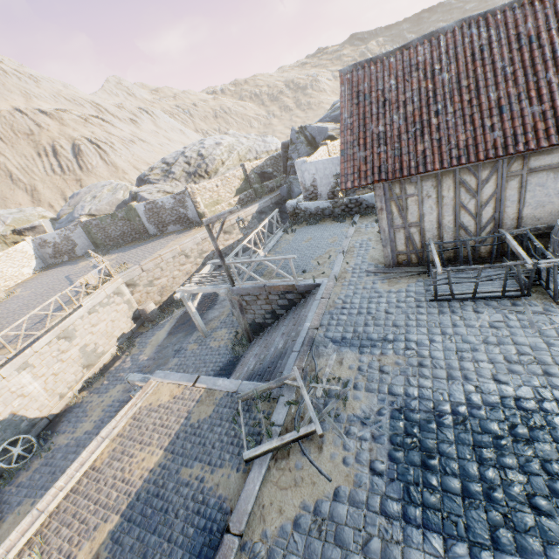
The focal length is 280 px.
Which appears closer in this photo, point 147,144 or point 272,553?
point 272,553

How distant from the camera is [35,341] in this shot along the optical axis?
514 inches

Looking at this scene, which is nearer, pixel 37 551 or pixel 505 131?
pixel 37 551

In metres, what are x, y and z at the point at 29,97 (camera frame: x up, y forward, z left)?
(40.23, 61.75, 55.29)

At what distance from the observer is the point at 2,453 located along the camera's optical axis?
36.8ft

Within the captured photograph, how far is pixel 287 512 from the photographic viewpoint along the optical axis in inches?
170

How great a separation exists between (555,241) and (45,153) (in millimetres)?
67480

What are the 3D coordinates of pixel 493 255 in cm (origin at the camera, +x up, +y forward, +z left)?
(65, 755, -579)

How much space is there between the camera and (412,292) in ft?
26.1

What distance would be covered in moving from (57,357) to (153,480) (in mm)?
11701

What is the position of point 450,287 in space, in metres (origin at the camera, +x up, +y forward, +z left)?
(-0.21, 6.91, -4.22)

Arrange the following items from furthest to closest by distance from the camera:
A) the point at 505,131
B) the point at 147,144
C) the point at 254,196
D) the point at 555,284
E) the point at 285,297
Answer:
1. the point at 147,144
2. the point at 254,196
3. the point at 285,297
4. the point at 505,131
5. the point at 555,284

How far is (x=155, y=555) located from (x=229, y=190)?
2451 cm

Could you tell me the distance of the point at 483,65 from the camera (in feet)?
23.6

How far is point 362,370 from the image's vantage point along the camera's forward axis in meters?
6.16

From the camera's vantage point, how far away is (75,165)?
48.7 meters

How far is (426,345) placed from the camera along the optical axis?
20.5 feet

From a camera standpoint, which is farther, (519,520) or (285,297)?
(285,297)

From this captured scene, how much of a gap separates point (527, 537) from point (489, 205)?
6894 mm

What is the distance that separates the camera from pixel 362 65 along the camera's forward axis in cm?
891

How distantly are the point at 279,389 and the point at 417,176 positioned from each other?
21.6 feet

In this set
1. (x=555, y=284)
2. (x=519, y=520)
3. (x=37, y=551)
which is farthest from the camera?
(x=555, y=284)

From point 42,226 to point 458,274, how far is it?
36327mm
